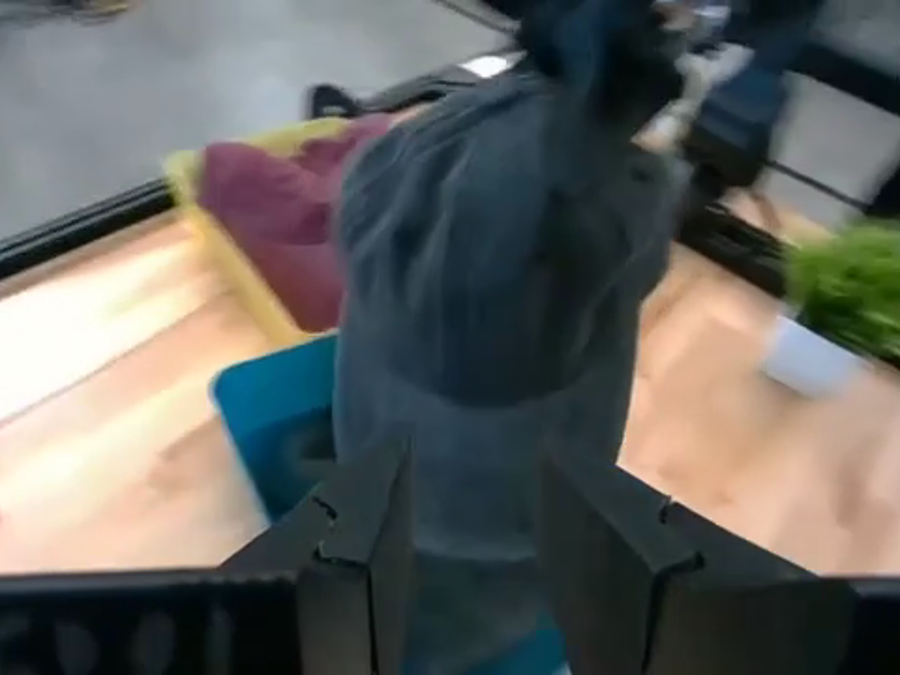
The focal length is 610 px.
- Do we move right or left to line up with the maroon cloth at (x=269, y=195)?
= left
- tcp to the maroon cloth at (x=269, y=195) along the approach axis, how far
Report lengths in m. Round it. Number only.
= 0.39
